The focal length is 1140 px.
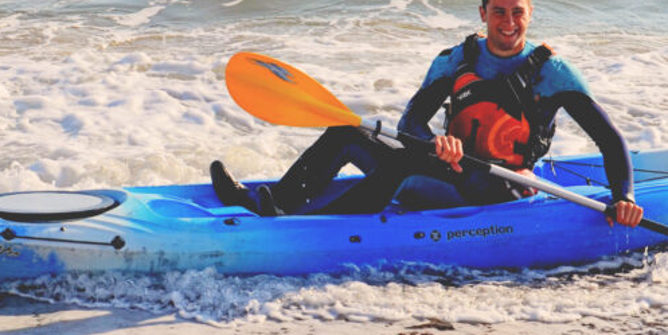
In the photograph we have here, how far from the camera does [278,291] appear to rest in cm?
387

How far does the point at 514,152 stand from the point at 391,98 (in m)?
2.32

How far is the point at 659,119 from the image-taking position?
6036 mm

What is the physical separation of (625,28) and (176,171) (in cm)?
370

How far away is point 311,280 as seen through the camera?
3.95 m

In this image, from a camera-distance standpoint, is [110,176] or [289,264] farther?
[110,176]

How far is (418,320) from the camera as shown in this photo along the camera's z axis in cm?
366

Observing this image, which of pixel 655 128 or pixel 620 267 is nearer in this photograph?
pixel 620 267

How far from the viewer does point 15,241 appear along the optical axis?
12.5 ft

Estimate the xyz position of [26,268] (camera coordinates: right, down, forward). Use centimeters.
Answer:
(-102, 33, 385)

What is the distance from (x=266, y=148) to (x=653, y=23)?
3.39m

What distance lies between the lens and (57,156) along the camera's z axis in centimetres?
552

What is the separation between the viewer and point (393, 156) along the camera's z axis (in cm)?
402

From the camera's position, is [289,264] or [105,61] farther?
[105,61]

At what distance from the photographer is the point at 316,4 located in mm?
8224

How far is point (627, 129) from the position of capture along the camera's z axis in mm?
5922

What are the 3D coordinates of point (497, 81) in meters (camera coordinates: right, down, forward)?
(0.57, -0.30, 3.96)

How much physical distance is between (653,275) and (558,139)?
6.15ft

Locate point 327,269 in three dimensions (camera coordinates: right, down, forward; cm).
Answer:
(-2, 35, 399)

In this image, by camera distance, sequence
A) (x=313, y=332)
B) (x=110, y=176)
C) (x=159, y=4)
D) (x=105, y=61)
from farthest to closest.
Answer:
(x=159, y=4)
(x=105, y=61)
(x=110, y=176)
(x=313, y=332)

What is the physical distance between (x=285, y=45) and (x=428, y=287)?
3784 millimetres

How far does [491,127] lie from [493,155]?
0.11 metres

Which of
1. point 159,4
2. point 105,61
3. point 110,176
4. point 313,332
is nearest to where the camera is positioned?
point 313,332
